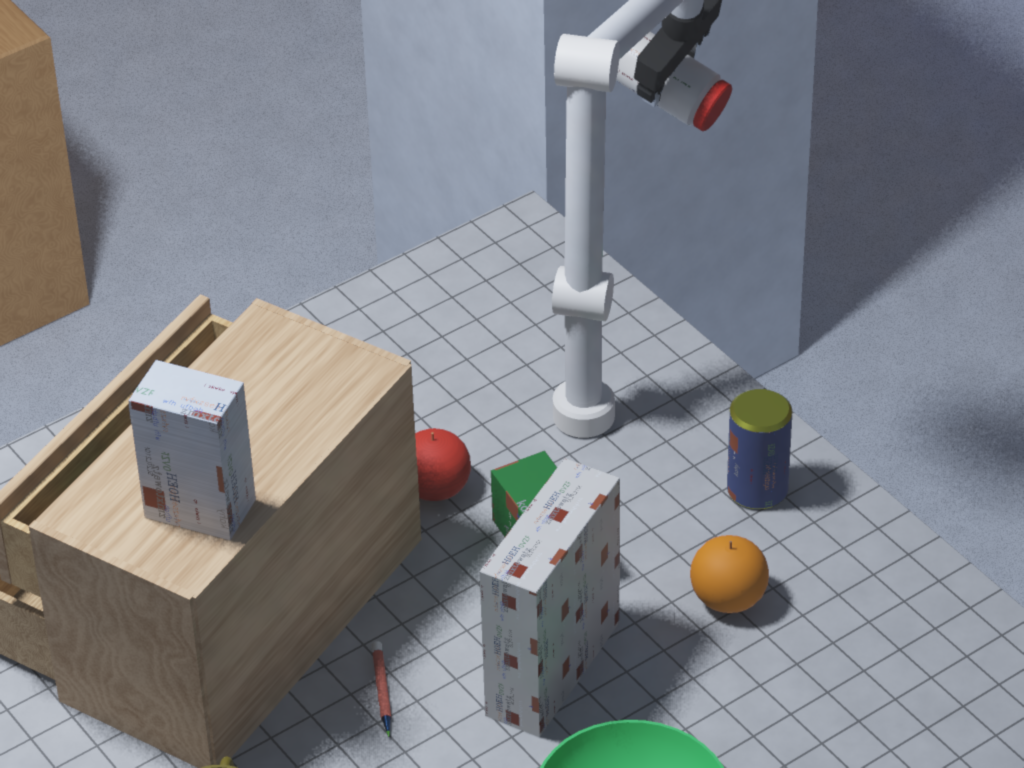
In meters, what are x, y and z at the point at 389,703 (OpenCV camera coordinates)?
(-0.123, 0.322, 3.230)

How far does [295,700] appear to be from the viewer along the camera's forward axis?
324.5 cm

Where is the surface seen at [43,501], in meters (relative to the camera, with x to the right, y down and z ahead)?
(-0.463, 0.116, 3.171)

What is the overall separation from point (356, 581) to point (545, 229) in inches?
25.32

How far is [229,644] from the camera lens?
3.100 m

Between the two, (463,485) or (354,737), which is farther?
(463,485)

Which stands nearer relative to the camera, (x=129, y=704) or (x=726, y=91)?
(x=129, y=704)

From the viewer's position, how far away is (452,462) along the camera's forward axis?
3405 millimetres

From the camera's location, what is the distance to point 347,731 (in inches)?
126.49

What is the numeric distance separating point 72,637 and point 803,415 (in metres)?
1.815

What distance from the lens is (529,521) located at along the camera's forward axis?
10.265 feet

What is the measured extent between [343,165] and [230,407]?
88.56 inches

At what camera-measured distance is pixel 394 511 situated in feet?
10.903

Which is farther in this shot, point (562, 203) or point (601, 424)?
point (562, 203)

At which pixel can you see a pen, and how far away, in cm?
(381, 685), 324.3 cm

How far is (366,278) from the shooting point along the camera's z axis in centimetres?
371.9

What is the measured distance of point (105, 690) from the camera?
318.7cm

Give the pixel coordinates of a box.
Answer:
[193, 449]

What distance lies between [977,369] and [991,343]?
0.208 ft
